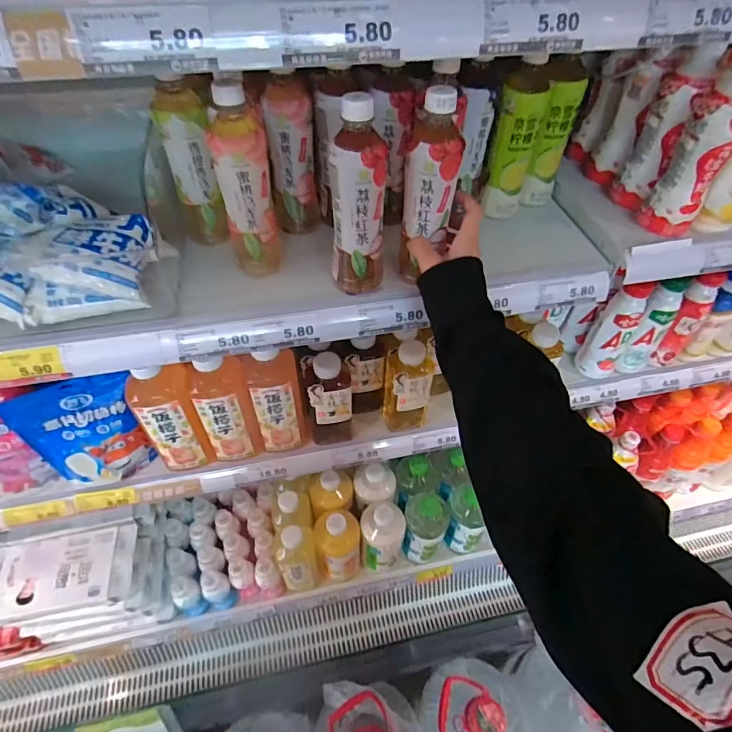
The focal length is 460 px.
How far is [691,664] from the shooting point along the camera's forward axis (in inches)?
9.19

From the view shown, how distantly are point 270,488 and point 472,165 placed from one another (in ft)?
2.53

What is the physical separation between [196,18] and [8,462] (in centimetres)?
67.3

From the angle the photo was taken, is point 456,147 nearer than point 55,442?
Yes

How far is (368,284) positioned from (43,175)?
0.56 meters

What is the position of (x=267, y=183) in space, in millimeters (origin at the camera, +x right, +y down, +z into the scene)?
(-110, -204, 509)

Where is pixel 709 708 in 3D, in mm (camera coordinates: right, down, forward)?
(163, 162, 216)

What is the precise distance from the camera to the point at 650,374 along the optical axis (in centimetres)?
86.8

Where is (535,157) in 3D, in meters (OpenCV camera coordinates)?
(0.241, -0.295, 0.645)

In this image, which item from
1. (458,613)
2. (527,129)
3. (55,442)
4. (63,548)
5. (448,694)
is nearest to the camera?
(527,129)

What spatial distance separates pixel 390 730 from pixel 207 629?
1.388ft

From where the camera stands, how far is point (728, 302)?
0.78 metres

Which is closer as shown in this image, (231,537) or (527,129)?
(527,129)

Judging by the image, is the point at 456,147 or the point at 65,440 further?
the point at 65,440

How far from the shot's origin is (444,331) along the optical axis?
501 mm

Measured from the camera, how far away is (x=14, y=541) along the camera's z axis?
33.48 inches

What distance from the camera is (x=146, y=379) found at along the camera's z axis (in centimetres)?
62.2

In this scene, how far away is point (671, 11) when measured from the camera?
38.0cm

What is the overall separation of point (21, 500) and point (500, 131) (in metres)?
0.91

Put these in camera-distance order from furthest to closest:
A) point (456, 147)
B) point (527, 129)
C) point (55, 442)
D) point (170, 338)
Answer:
point (55, 442) → point (527, 129) → point (170, 338) → point (456, 147)

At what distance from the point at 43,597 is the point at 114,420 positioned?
397 mm

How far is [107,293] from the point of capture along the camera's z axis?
489mm

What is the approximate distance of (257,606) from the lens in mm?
1006
